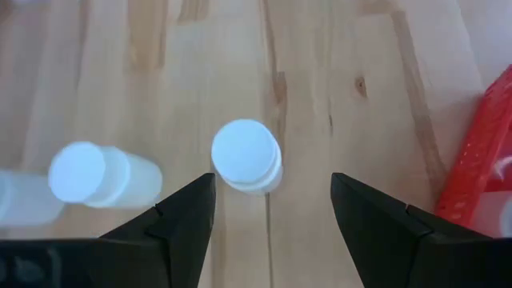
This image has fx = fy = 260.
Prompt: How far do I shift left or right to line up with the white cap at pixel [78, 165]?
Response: left by 4.5 in

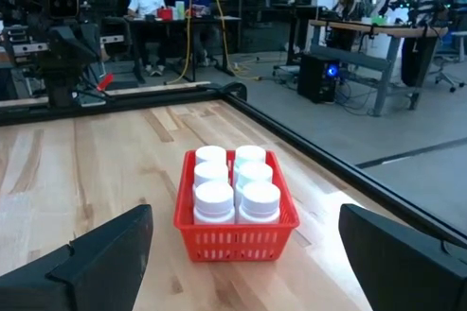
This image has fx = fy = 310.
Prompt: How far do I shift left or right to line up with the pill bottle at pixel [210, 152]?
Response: left by 1.1 in

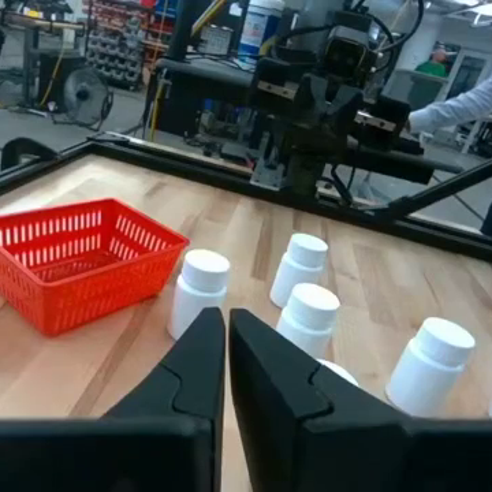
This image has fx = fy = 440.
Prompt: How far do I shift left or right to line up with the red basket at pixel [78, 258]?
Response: left by 5.2 in

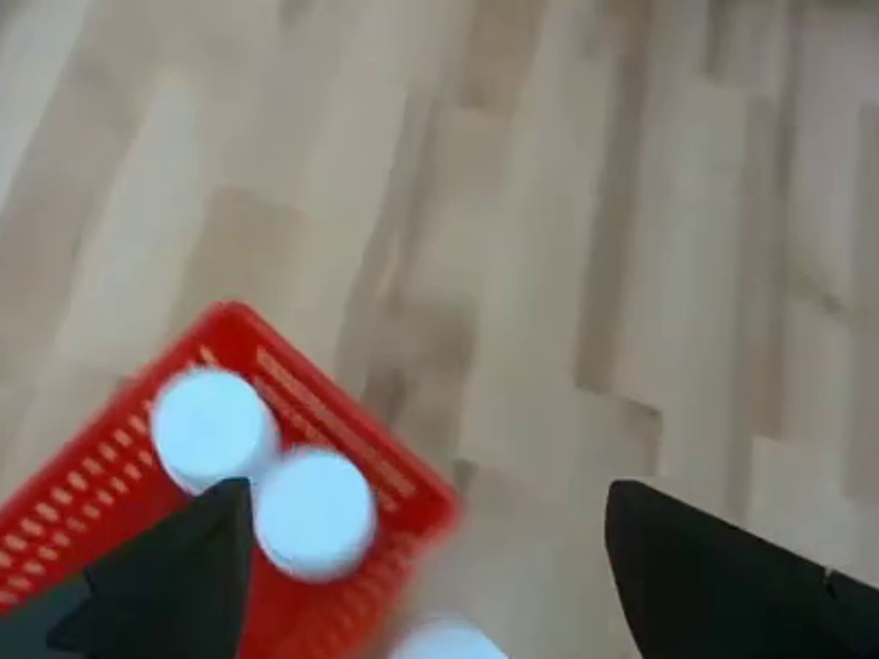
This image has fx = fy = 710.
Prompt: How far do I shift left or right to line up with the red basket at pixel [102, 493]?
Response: left by 4.3 in

